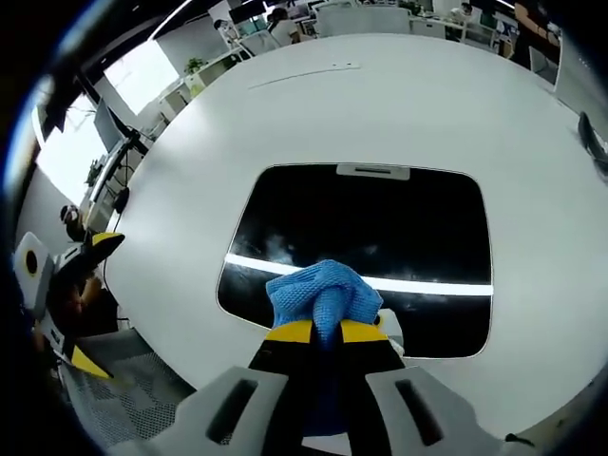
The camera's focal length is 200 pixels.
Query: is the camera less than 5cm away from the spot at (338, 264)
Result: No
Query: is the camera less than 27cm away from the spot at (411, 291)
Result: Yes
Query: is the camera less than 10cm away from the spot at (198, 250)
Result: No
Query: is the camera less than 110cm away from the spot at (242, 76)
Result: Yes
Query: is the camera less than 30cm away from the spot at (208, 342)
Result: Yes
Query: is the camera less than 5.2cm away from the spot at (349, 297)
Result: No
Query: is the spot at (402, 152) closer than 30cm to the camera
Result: Yes
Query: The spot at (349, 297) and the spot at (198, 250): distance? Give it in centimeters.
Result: 18.4cm
